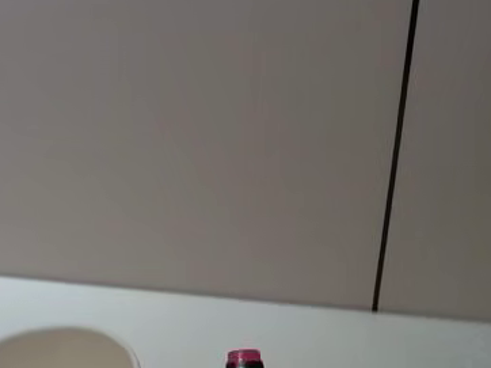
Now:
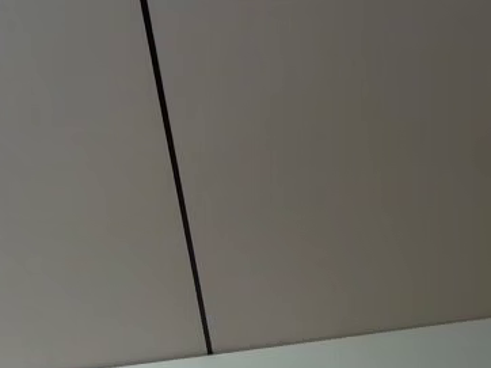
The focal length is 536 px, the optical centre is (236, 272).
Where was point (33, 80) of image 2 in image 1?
out of view
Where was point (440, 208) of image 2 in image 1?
out of view
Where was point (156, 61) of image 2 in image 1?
out of view
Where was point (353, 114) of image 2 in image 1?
out of view
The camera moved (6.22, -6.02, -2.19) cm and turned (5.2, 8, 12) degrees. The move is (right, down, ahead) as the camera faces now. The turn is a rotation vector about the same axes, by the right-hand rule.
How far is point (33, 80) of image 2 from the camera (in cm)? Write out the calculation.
Same point in image 1: out of view, so can't triangulate
Depth ≈ 33.7 cm
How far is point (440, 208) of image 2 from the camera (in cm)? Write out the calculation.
Same point in image 1: out of view, so can't triangulate
Depth ≈ 40.6 cm
